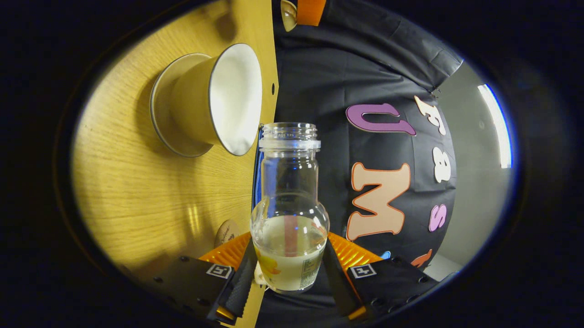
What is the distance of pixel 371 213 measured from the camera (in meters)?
0.512

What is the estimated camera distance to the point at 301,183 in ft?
0.311

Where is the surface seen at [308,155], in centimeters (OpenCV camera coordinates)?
(1.0, -0.9, 9.4)

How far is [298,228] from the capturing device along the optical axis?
0.294 feet

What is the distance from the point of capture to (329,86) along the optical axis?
2.112ft

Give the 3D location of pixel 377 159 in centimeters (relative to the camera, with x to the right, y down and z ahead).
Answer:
(36.6, -4.0, 55.6)

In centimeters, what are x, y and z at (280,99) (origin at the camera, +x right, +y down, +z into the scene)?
(-5.8, -38.5, 64.6)

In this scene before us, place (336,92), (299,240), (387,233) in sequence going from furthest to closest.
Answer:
(336,92), (387,233), (299,240)

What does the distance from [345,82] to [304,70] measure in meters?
0.244

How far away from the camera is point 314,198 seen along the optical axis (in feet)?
0.332

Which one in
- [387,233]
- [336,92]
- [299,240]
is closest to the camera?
[299,240]

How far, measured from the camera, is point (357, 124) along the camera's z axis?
0.575 metres

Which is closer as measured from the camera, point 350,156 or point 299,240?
point 299,240

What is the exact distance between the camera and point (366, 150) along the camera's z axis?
0.568 m

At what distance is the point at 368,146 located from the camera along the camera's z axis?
570 mm

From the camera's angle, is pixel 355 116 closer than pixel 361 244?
No

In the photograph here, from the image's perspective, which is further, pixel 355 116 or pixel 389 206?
pixel 355 116

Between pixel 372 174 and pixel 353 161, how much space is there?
10.4 centimetres

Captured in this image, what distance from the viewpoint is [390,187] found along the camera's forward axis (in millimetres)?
526

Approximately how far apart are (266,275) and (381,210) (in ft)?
1.916

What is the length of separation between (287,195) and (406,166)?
27.73 inches

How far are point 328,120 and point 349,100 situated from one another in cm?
19.1

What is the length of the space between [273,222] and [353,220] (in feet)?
1.755
